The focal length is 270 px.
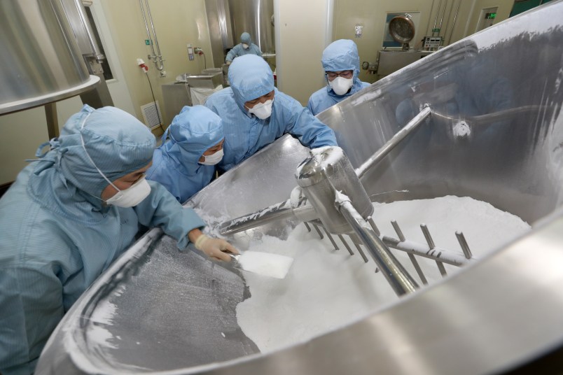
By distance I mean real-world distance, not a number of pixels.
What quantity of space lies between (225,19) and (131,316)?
380 cm

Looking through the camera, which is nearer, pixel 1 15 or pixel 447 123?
pixel 1 15

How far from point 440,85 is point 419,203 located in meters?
0.45

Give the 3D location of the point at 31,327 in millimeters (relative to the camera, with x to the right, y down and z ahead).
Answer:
(-514, 287, 561)

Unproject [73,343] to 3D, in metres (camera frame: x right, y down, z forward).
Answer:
(-0.31, 0.23, 0.41)

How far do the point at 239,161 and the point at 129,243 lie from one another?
51cm

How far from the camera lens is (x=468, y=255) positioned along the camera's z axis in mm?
629

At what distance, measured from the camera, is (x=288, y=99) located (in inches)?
47.9

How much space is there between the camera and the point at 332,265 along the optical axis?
2.70 ft

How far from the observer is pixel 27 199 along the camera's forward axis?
58 cm

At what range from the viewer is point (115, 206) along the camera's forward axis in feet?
2.40

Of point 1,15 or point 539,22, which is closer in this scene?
point 1,15

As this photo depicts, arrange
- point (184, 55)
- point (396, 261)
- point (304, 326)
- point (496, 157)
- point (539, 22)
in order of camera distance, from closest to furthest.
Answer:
point (396, 261) → point (304, 326) → point (539, 22) → point (496, 157) → point (184, 55)

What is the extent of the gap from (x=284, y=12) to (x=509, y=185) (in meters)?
1.64

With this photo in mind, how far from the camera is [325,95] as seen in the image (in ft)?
5.37

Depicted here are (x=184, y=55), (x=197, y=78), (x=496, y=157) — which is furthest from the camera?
(x=184, y=55)

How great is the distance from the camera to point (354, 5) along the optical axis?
2.86 m

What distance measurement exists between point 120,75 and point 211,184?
2.34m

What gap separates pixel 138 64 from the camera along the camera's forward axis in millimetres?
2748

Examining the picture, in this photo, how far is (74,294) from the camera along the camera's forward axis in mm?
625

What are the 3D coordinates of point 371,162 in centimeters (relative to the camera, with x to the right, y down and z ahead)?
(29, -8, 89)

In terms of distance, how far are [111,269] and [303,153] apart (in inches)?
31.1

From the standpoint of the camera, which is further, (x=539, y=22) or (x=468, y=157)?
(x=468, y=157)
